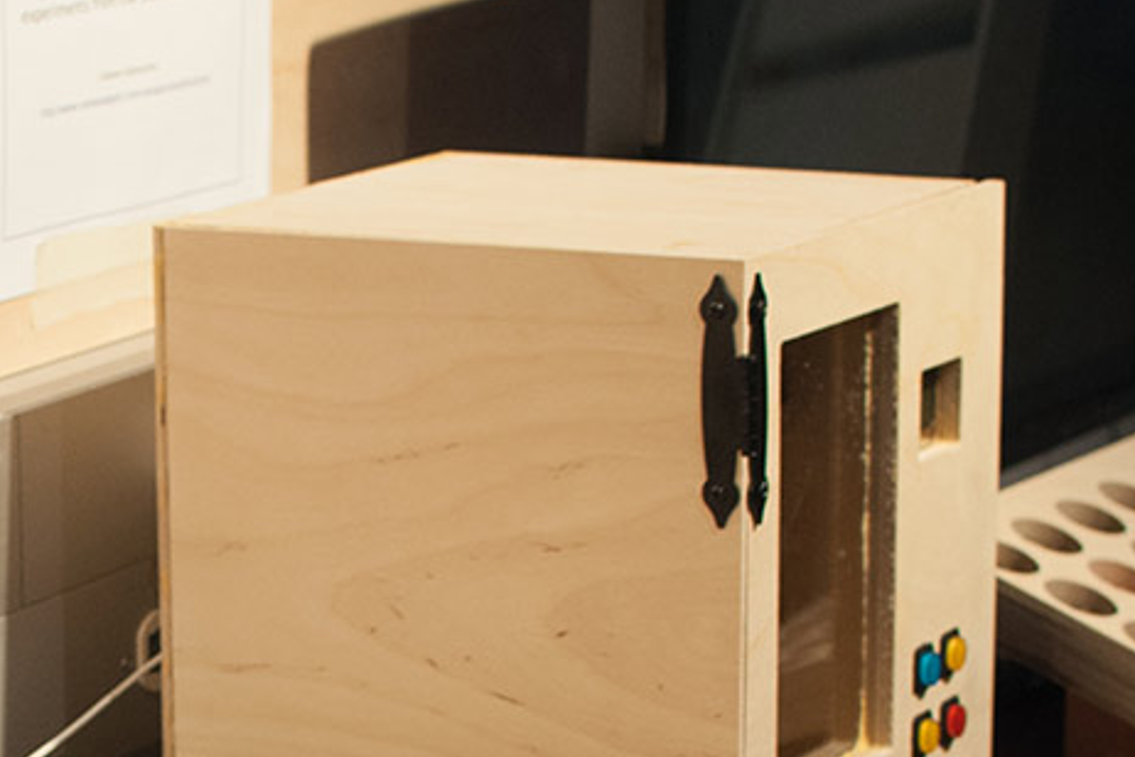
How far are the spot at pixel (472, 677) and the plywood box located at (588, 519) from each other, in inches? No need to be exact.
3 in

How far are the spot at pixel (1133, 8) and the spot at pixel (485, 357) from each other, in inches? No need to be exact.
22 in

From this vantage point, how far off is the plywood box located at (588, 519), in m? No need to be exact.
1.58 m

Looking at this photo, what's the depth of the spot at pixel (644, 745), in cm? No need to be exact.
160 cm

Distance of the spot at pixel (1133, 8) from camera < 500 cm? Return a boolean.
true

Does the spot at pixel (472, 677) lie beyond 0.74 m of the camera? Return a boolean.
true

